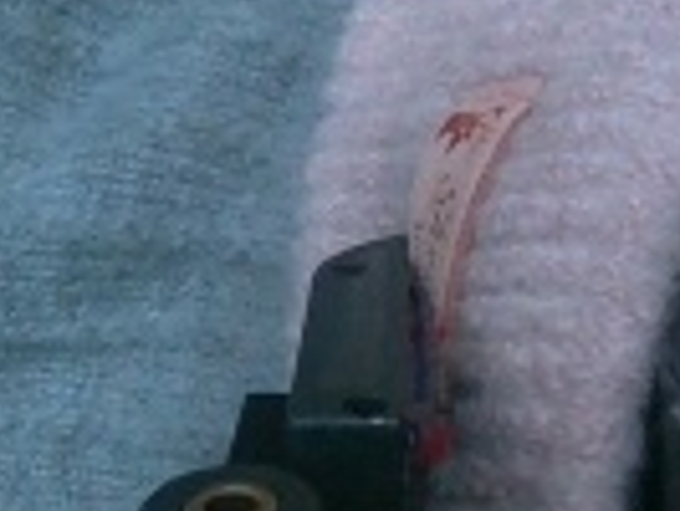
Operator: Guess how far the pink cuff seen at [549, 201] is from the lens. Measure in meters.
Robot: Around 0.094 meters.
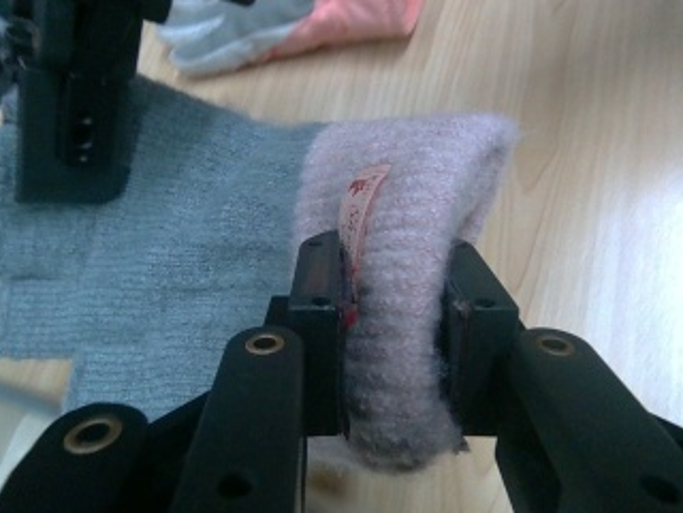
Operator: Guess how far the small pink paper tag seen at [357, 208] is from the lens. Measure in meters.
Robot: Around 0.103 meters.
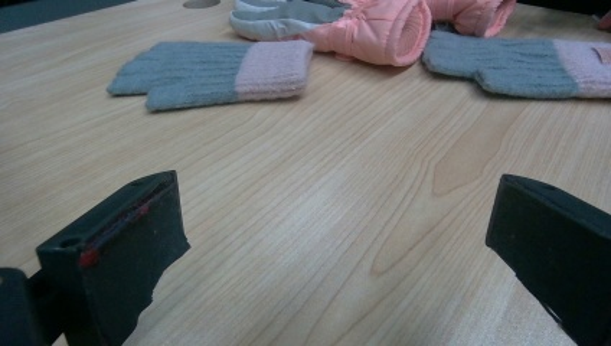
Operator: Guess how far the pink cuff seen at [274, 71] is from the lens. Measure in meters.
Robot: Around 0.233 meters.
